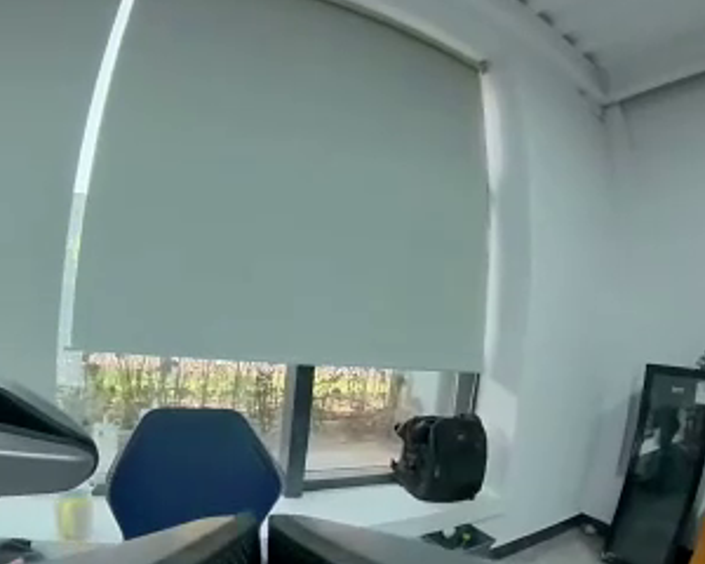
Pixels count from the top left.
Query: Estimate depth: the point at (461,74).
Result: 2.24 m.
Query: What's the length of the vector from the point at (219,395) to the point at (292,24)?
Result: 1.84 m.
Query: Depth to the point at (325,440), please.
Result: 1.71 m.
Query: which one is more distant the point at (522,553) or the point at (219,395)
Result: The point at (522,553).
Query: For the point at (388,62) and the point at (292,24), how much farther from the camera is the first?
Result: 0.29 m.
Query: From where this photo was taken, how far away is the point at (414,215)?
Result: 1.89 m.
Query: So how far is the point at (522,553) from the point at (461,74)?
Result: 3.09 m.
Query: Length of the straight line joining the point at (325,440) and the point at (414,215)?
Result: 1.25 m.
